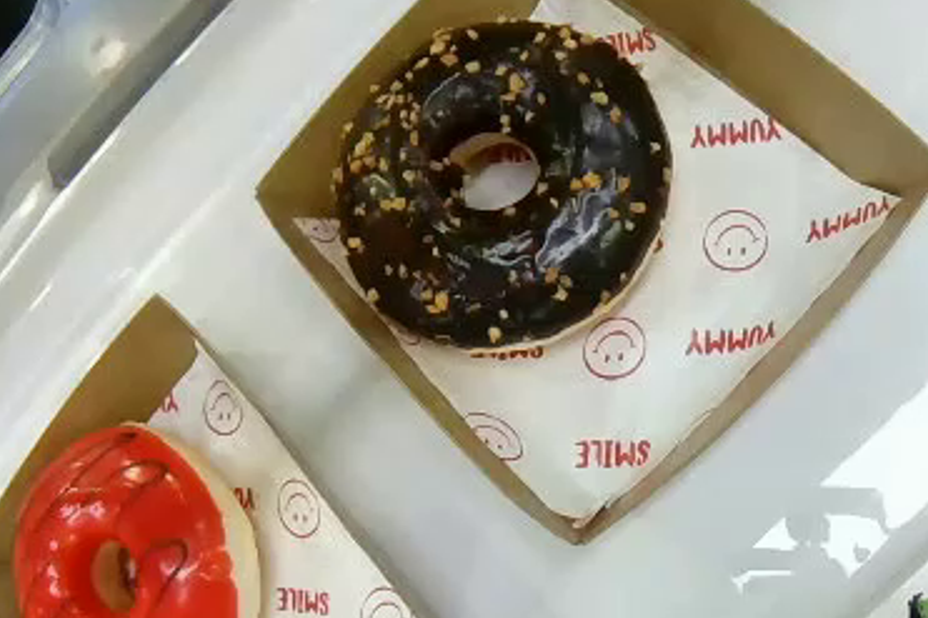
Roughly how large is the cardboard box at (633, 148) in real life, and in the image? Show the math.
True size ≈ 14.1 cm
Endpoints: (411, 389), (759, 13)
Size in the image = √((759 − 411)² + (389 − 13)²) = 512 px
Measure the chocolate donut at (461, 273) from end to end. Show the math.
True size ≈ 9.0 cm
Endpoints: (338, 212), (668, 157)
Size in the image = √((668 − 338)² + (212 − 157)²) = 335 px
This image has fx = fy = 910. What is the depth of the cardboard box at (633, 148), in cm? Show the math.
Depth = focal length × true size / size in the image = 910 × 14.1 / 512 = 25.1 cm
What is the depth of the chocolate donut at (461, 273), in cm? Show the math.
Depth = focal length × true size / size in the image = 910 × 9.0 / 335 = 24.4 cm
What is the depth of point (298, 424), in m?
0.27
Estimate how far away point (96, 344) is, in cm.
28.6
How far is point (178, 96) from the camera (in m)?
0.29
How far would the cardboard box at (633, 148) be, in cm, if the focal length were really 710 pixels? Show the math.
Depth = focal length × true size / size in the image = 710 × 14.1 / 512 = 19.6 cm
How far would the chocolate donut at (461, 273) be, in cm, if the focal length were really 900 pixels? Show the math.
Depth = focal length × true size / size in the image = 900 × 9.0 / 335 = 24.2 cm
